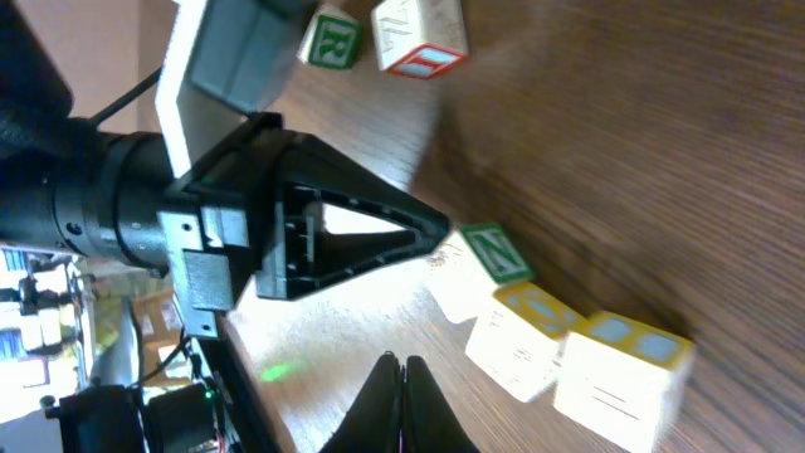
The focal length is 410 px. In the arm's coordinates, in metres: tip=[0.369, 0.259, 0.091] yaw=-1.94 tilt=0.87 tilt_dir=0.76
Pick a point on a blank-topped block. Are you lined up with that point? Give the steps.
Blank-topped block: at (516, 344)
Spot straight below the gripper: (581, 297)
Offset right in the picture ≈ -0.010 m
Offset up in the picture ≈ -0.015 m
Picture right, in the arm's axes = (cos(yaw), sin(yaw)) = (cos(-1.94), sin(-1.94)) = (-0.361, -0.933)
Picture up, in the arm's axes = (-sin(yaw), cos(yaw)) = (0.933, -0.361)
Move = offset right × picture right + offset up × picture up = -0.010 × (-0.361, -0.933) + (-0.015) × (0.933, -0.361) = (-0.010, 0.015) m
Goal = tip + move = (0.369, 0.259) + (-0.010, 0.015) = (0.359, 0.274) m
Length of the move = √((-0.010)² + 0.015²) = 0.018 m
Lined up (within 0.02 m)? 0.018 < 0.02, so yes
